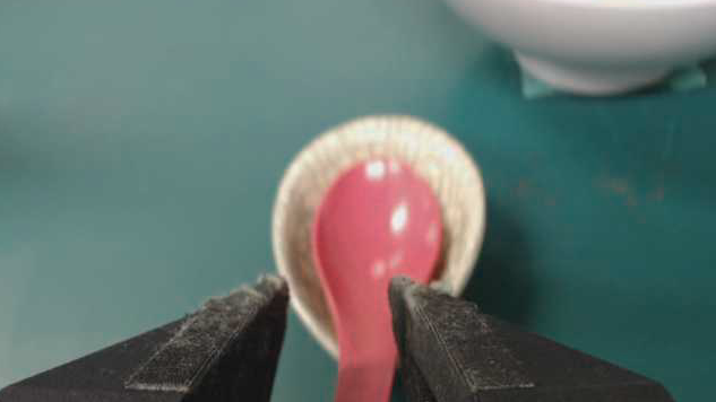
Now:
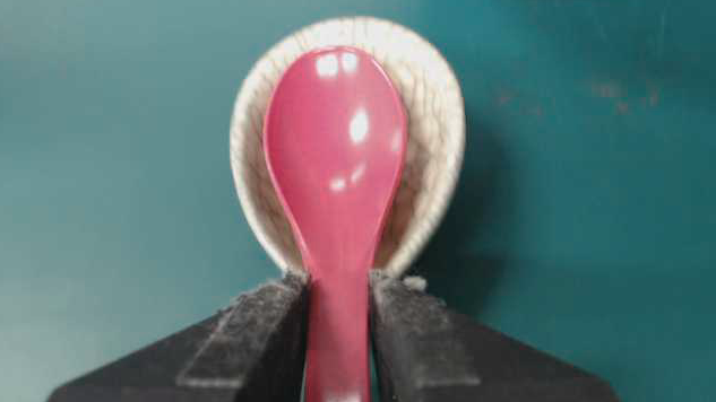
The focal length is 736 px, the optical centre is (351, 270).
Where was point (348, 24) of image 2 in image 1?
[385, 125]
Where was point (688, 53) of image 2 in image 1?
[692, 155]
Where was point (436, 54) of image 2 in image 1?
[460, 150]
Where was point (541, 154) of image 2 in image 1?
[555, 241]
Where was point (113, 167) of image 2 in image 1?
[164, 241]
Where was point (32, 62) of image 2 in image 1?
[96, 145]
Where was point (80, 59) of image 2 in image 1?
[140, 144]
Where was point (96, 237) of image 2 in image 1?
[146, 303]
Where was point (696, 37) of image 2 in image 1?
[700, 141]
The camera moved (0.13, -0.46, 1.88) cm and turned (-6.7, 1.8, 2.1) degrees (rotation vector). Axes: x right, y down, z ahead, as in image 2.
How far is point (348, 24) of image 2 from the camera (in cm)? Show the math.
Same point in image 1: (385, 125)
Lens distortion: small
Corrected for the turn = (385, 125) rotated by (6.7, -1.8, -2.1) degrees = (355, 32)
Shift in y = 32 − 24 = 8 px, too small to triangulate
Depth by eye ≈ 21.1 cm
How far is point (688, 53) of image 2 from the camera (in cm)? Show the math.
Same point in image 1: (692, 155)
Lens distortion: small
Corrected for the turn = (692, 155) rotated by (6.7, -1.8, -2.1) degrees = (667, 55)
Shift in x = 667 − 688 = -21 px
Pixels from centre = 667 − 351 = 316 px
Depth = (focal length × move right − pixels from centre × move ahead) ÷ shift = (736 × 0.13 − 316 × 1.88) ÷ (-21) = (95.68 − 594.08) ÷ (-21) = -498.4 ÷ (-21) = 23.7 cm
